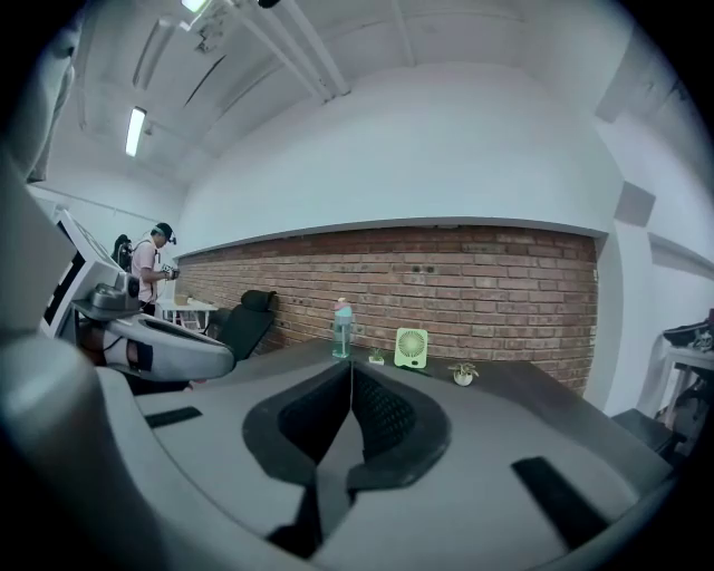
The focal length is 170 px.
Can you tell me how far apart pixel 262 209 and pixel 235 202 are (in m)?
0.587

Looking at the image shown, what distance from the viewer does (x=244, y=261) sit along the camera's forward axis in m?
1.449

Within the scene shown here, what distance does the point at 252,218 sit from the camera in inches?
49.80

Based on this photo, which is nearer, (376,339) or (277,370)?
(277,370)

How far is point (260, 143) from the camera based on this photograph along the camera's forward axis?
1.463 meters

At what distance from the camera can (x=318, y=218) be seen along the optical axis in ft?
3.200

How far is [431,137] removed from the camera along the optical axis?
0.746m

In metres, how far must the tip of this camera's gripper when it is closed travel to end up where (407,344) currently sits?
0.663

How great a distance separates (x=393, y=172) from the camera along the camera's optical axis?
2.685ft

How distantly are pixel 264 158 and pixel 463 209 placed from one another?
1.801 m

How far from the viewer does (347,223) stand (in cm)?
90.2

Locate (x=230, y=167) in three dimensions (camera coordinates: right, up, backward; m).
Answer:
(-1.705, 1.546, -1.710)

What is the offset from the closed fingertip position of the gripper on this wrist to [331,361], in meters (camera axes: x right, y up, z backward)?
(-0.098, -0.292, -0.575)

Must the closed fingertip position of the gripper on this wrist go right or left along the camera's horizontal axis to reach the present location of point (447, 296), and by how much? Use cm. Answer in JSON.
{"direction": "right", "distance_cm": 46.6}

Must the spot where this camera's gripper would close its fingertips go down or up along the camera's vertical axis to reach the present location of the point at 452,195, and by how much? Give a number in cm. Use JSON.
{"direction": "up", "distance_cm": 46.2}

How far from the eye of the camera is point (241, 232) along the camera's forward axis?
131.1 centimetres

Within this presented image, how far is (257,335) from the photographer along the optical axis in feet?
3.030

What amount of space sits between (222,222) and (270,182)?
0.820 m

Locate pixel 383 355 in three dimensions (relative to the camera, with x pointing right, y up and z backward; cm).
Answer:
(13.4, -36.6, -79.5)

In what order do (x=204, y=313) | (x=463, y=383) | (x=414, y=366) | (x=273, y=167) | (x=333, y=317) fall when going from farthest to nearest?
(x=204, y=313) → (x=273, y=167) → (x=333, y=317) → (x=414, y=366) → (x=463, y=383)

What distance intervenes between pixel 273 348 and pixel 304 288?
0.558 meters

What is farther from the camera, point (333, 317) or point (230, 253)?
point (230, 253)

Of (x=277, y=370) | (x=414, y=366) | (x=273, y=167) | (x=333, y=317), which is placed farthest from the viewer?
(x=273, y=167)

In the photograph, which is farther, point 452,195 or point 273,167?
point 273,167

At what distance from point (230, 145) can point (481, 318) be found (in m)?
3.794

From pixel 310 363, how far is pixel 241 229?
4.443ft

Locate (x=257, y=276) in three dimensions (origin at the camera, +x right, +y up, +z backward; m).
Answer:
(-0.864, 0.050, -1.350)
